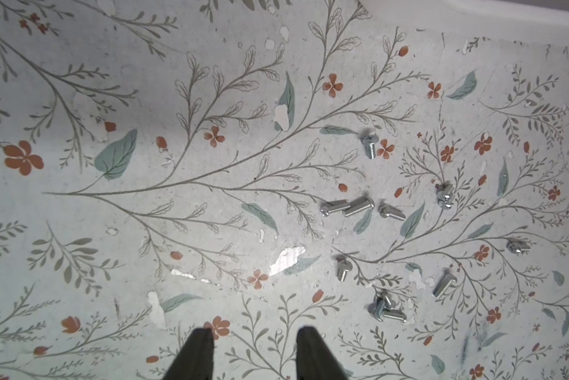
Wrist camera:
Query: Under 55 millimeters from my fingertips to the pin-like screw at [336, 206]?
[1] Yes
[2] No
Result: [2]
